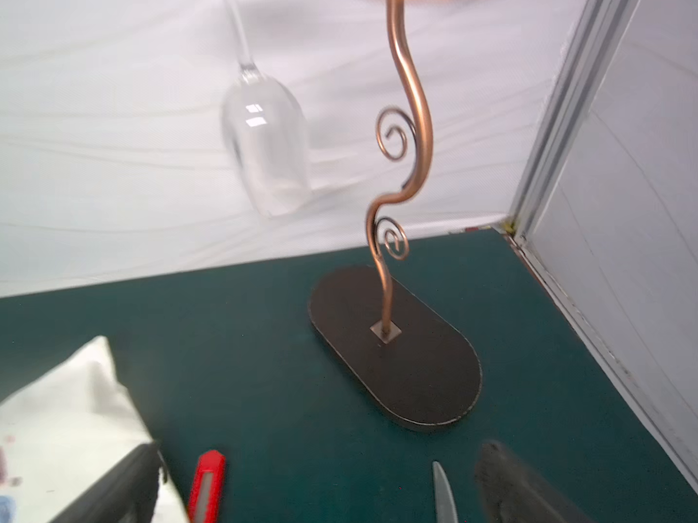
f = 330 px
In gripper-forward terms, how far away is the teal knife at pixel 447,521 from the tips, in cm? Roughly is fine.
10 cm
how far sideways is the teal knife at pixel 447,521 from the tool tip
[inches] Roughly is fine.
right: 5 in
